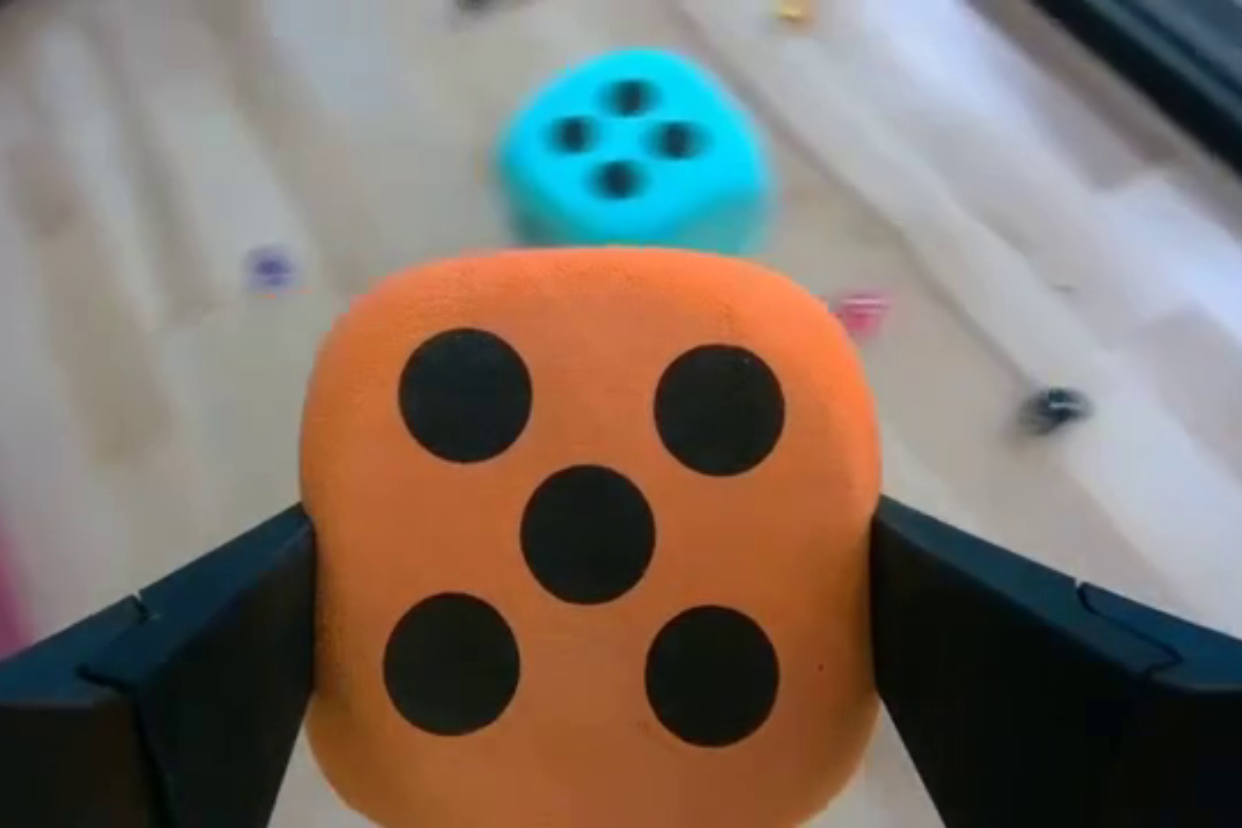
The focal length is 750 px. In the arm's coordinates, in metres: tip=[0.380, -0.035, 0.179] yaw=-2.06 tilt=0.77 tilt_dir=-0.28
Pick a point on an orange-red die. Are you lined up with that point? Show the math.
Orange-red die: pixel (592, 451)
Spot straight below the gripper: (602, 538)
Gap right in the picture ≈ 0.001 m
Gap up in the picture ≈ 0.007 m
Picture right, in the arm's axes = (cos(yaw), sin(yaw)) = (cos(-2.06), sin(-2.06)) = (-0.470, -0.883)
Picture up, in the arm's axes = (-sin(yaw), cos(yaw)) = (0.883, -0.470)
Move = gap right × picture right + gap up × picture up = 0.001 × (-0.470, -0.883) + 0.007 × (0.883, -0.470) = (0.006, -0.004) m
New position = tip + move = (0.380, -0.035) + (0.006, -0.004) = (0.386, -0.039) m
Distance to move = √(0.006² + (-0.004)²) = 0.007 m
Lined up (within 0.02 m)? 0.007 < 0.02, so yes
